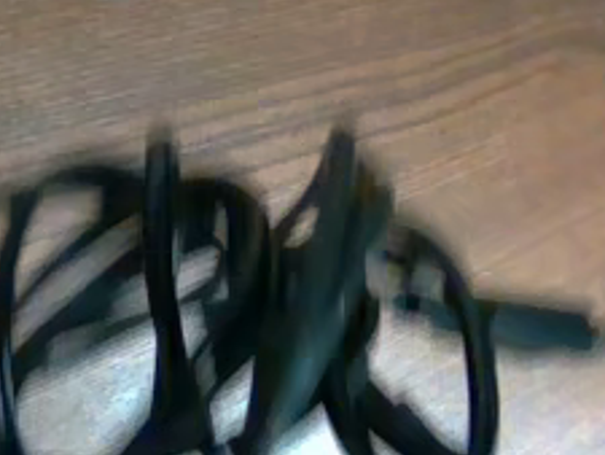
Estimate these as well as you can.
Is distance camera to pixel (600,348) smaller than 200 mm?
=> No.
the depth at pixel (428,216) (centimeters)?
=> 38.6 cm, roughly.
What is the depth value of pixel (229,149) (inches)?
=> Close to 12.1 in.
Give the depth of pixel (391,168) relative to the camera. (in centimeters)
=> Depth: 36.8 cm.
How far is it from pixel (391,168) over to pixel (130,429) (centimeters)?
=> I get 15.4 cm.
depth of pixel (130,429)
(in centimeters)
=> 27.9 cm or so.
